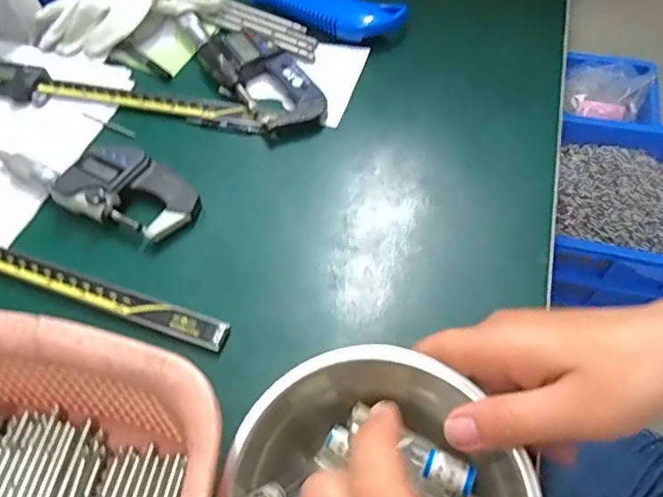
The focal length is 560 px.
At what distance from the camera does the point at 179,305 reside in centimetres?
33.8

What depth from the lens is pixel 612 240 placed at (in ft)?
3.209

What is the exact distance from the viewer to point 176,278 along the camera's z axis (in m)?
0.350

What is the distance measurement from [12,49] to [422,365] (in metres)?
0.427

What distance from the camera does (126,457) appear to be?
0.290 m

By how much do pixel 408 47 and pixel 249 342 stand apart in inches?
10.55

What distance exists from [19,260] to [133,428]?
14.2cm

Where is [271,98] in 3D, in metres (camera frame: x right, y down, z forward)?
(-0.046, -0.114, 0.422)

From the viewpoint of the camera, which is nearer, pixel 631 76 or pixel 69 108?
pixel 69 108

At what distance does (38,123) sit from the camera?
420mm

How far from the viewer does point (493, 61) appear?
1.452 feet

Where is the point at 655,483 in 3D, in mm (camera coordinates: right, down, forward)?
(244, 176, 444)

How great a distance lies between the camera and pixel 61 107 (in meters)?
0.425

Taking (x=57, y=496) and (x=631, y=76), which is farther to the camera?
(x=631, y=76)

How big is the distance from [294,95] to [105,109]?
0.148 meters

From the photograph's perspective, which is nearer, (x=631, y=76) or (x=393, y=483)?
(x=393, y=483)

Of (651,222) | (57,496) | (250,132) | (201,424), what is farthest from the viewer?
(651,222)

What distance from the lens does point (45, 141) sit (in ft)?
1.352

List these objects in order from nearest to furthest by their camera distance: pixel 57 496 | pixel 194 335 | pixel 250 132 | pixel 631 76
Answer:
pixel 57 496
pixel 194 335
pixel 250 132
pixel 631 76

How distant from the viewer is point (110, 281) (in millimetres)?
348

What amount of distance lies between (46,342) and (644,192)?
1.013 m

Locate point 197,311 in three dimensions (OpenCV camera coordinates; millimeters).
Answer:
(-81, 37, 338)

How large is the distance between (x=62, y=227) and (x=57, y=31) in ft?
0.615
